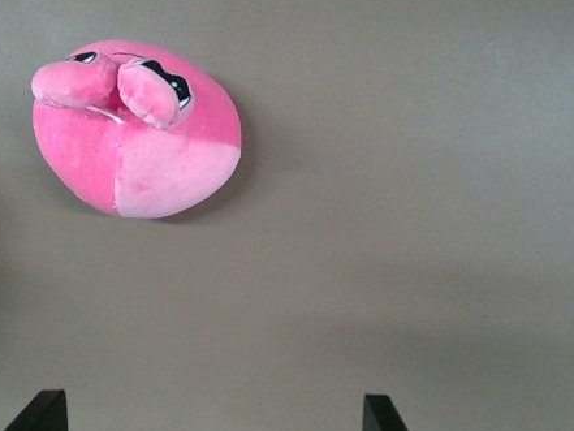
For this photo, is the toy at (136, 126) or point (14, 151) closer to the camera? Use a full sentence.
Of the toy at (136, 126) and point (14, 151), the shallower in depth is the toy at (136, 126).
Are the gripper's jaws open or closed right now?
Open
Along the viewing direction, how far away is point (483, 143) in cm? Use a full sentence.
Point (483, 143) is at a depth of 54.6 cm.
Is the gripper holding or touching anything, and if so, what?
Nothing that can be seen
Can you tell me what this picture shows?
A round pink plush toy with a cartoon face lies on a plain grayish surface, with two dark gripper tips visible at the bottom edge.
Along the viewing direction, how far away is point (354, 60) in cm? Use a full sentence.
The z-distance from the camera to point (354, 60) is 52.6 cm.
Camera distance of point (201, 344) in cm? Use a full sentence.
Point (201, 344) is at a depth of 56.7 cm.
